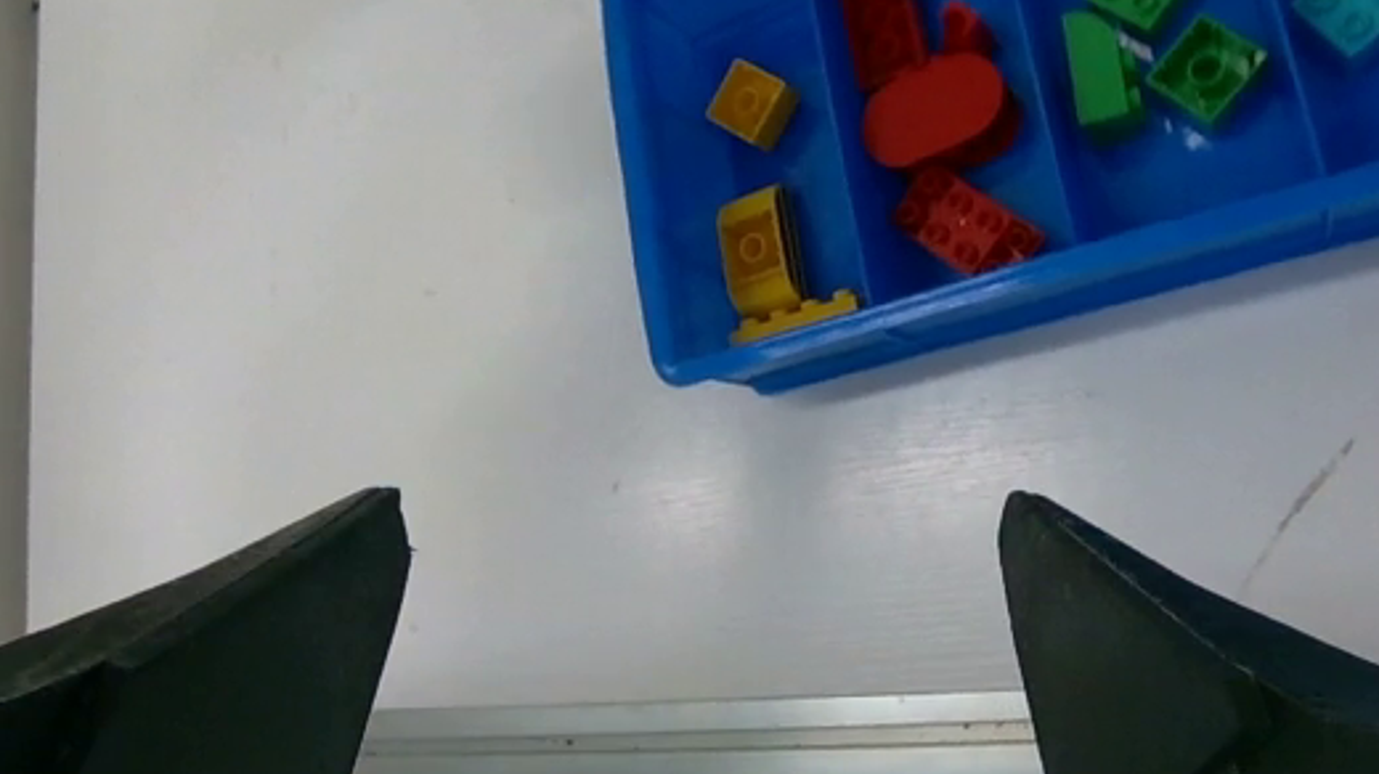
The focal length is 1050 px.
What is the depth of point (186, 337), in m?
0.72
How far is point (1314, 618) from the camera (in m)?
0.39
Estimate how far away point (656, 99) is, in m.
0.47
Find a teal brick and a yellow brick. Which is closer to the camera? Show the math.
Teal brick: at (1361, 6), depth: about 37.4 cm
Yellow brick: at (754, 104), depth: about 49.5 cm
Compare the depths: 37.4 < 49.5
Closer: teal brick
